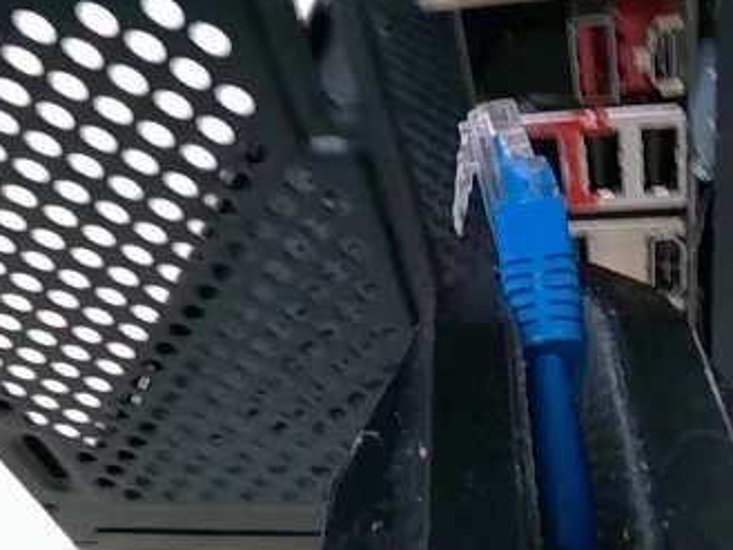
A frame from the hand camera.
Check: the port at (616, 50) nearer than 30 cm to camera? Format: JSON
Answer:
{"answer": true}
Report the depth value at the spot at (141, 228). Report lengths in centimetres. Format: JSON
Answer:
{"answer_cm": 16.1}
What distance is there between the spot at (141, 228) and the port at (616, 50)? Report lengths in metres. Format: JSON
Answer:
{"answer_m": 0.088}
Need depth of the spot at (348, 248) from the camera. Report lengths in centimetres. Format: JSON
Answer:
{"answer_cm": 15.6}
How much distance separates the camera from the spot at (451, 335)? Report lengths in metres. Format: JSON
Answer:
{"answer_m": 0.073}
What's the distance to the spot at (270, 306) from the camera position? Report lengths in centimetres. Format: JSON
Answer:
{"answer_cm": 17.2}
